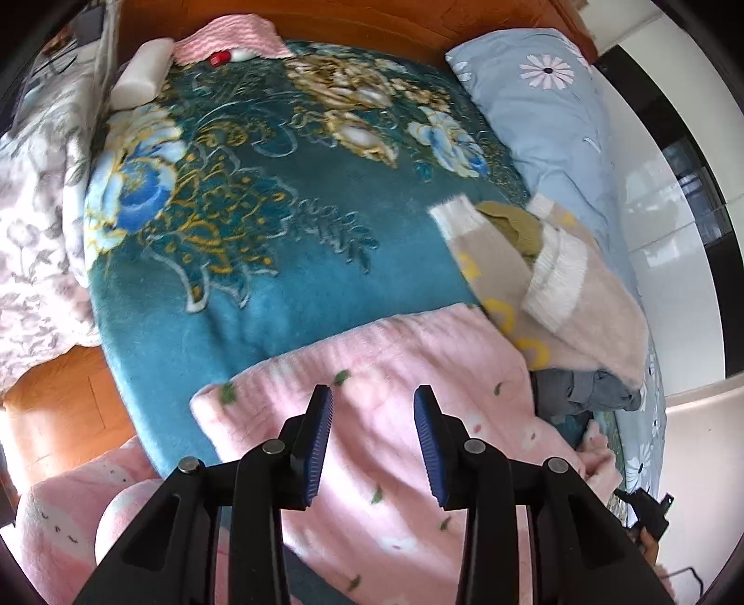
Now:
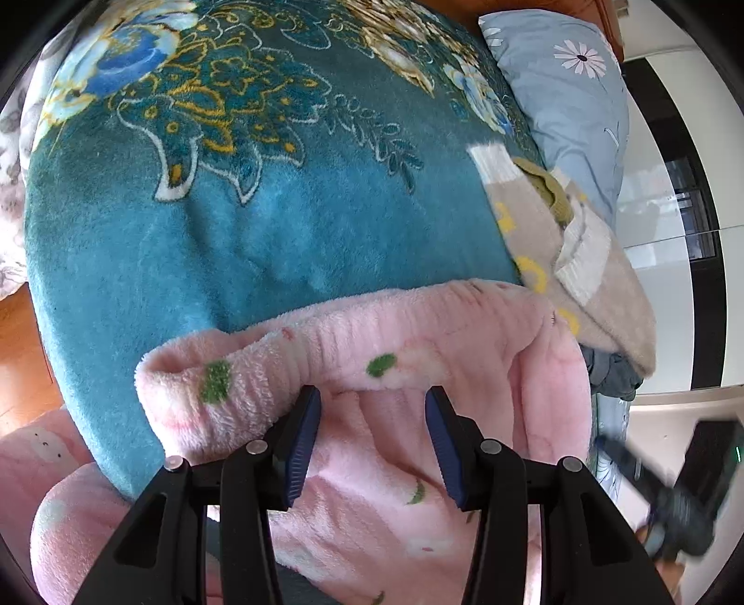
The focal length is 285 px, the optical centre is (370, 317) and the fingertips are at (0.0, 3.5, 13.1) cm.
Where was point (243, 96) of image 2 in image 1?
[229, 224]
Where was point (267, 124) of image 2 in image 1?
[249, 245]
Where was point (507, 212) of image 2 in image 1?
[471, 261]
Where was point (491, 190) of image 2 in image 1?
[453, 244]
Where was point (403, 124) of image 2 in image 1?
[361, 209]
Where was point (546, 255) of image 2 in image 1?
[514, 292]
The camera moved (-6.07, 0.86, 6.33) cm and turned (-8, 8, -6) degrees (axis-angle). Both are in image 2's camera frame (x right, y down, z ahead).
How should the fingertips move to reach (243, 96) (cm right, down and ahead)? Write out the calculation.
Match in image 1: (229, 224)
Lens distortion: too large to triangulate
Depth by eye: about 11.4 cm
Right of the camera: about -7.3 cm
Down from the camera: about -12.7 cm
From the fingertips = (right, down, depth) - fingertips = (-7.3, -12.7, 11.4) - (0.0, 3.5, 13.1) = (-7.3, -16.2, -1.7) cm
Would the fingertips close on that exact spot? no
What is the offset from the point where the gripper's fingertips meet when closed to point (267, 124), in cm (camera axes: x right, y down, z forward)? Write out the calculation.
Match in image 1: (249, 245)
Lens distortion: too large to triangulate
Depth by eye: about 12.3 cm
Right of the camera: about -5.7 cm
Down from the camera: about -10.7 cm
From the fingertips = (right, down, depth) - fingertips = (-5.7, -10.7, 12.3) - (0.0, 3.5, 13.1) = (-5.7, -14.2, -0.8) cm
Would the fingertips close on that exact spot? no
